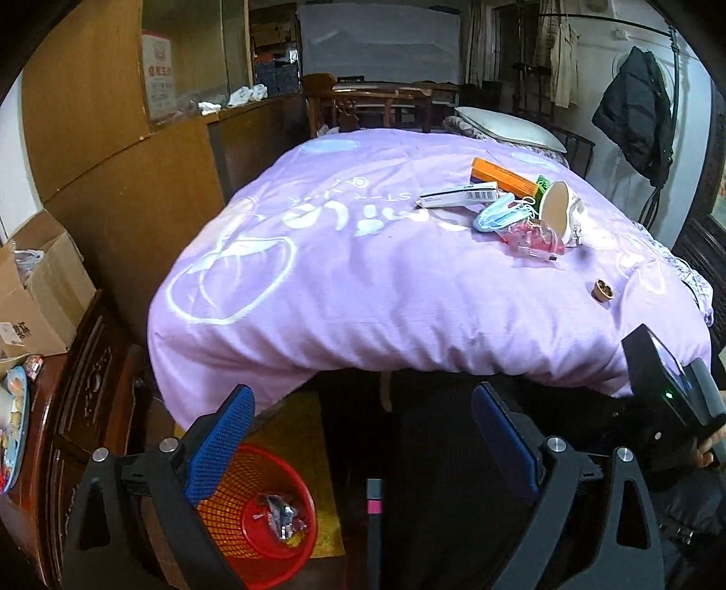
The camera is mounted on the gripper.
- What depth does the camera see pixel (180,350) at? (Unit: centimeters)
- 24.5 centimeters.
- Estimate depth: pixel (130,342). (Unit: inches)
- 22.2 inches.
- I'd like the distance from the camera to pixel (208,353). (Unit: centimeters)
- 23.9 centimeters.
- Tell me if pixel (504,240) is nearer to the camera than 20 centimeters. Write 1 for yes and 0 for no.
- 0
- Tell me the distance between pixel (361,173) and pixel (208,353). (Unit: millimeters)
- 379 millimeters.
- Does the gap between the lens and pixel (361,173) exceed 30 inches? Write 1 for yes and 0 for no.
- 0
